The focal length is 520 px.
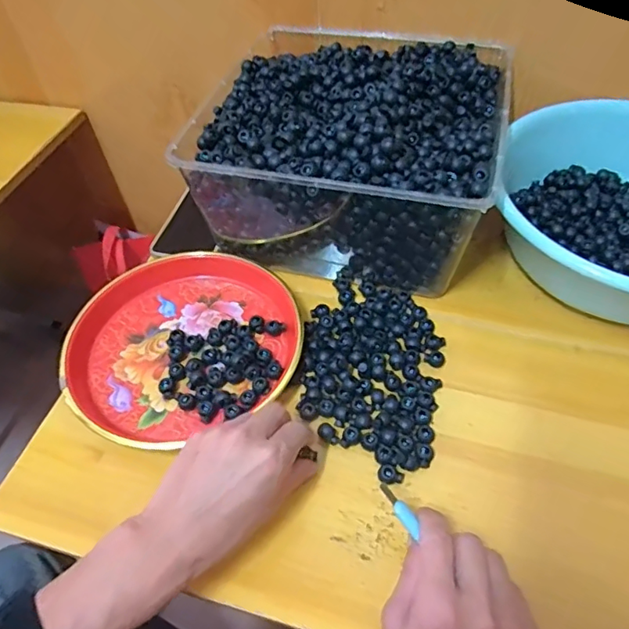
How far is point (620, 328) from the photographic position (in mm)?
489

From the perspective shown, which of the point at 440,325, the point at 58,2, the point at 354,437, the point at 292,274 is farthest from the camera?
the point at 58,2

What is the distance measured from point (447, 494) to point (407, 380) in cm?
10.2

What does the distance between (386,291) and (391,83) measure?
8.06 inches

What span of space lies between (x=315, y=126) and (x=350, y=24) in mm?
178

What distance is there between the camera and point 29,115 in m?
0.749

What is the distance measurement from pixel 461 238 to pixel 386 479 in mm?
216

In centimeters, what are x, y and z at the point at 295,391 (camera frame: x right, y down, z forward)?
(-1.7, 7.0, 46.9)

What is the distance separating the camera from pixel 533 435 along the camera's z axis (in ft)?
1.401

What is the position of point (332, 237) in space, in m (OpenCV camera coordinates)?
(0.017, -0.073, 0.489)

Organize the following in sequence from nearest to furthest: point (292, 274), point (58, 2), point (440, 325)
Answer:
point (440, 325), point (292, 274), point (58, 2)

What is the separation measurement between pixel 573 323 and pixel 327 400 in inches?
9.96

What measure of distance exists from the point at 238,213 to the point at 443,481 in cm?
30.5

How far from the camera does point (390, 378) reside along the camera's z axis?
0.467m

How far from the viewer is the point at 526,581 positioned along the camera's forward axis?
14.55 inches

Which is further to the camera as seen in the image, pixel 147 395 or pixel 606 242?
pixel 606 242

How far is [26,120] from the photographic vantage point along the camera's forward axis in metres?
0.749

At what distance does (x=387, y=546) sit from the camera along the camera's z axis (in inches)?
15.43

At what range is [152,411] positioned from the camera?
0.464 meters

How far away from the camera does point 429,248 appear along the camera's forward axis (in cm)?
46.9

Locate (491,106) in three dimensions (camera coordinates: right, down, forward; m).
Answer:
(0.177, -0.208, 0.516)

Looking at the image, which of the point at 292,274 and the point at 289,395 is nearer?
the point at 289,395

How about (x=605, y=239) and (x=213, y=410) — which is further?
(x=605, y=239)
